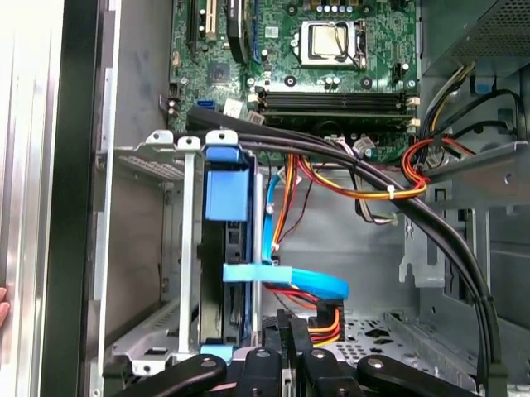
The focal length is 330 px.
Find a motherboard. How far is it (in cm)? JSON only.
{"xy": [320, 68], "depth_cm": 32.1}
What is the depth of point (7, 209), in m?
0.339
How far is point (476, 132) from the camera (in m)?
0.325
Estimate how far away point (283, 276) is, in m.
0.164
